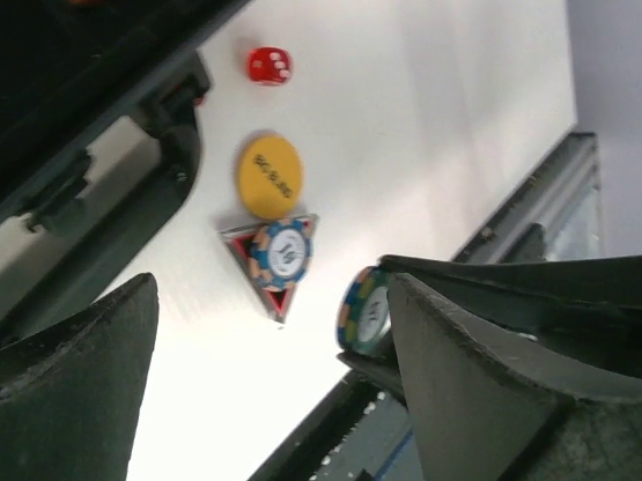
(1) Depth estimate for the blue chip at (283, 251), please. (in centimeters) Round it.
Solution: 28
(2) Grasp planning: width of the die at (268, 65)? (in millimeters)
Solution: 25
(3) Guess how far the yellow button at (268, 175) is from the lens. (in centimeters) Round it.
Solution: 29
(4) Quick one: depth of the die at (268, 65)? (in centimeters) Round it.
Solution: 26
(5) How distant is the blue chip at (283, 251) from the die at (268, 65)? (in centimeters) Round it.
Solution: 10
